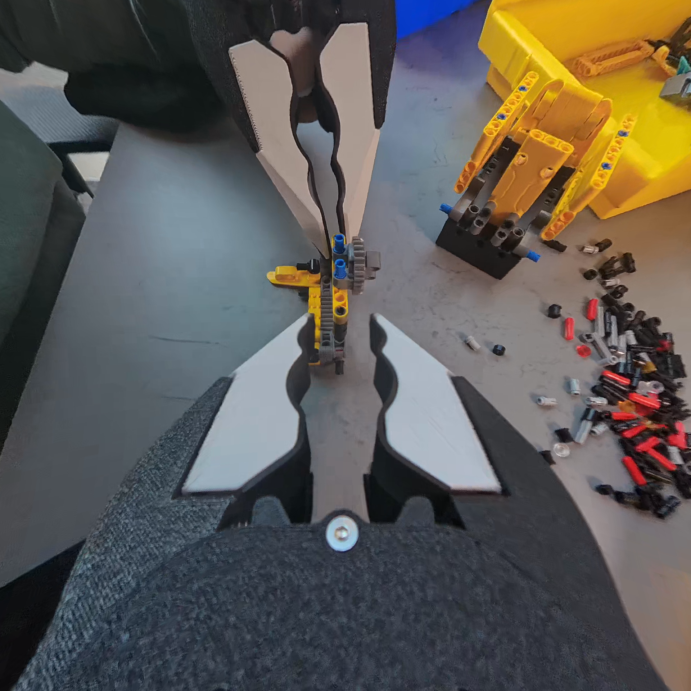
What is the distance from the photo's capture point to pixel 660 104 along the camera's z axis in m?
0.283

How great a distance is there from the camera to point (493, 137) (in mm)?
163

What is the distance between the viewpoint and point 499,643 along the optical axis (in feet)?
0.131

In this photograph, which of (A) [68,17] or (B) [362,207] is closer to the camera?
(B) [362,207]

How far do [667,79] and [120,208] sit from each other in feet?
1.691

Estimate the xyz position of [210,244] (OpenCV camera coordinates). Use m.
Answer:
(-0.101, -0.076, 0.216)

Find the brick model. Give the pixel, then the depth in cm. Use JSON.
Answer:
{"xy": [523, 179], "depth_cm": 16.8}

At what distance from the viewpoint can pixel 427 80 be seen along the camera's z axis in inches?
11.33

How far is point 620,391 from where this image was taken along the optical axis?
0.190 metres

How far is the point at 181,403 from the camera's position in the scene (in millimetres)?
179

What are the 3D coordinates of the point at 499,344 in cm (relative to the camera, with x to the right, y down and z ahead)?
(10.7, -0.1, 20.1)

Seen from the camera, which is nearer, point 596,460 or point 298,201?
point 298,201

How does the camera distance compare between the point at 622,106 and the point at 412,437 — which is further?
the point at 622,106

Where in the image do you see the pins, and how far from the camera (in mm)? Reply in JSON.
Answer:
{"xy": [635, 373], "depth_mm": 194}

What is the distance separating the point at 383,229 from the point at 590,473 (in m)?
0.213

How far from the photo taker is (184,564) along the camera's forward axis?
0.156 feet

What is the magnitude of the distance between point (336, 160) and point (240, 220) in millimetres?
106

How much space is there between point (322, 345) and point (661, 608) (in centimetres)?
23.2

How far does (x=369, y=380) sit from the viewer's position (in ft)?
0.619
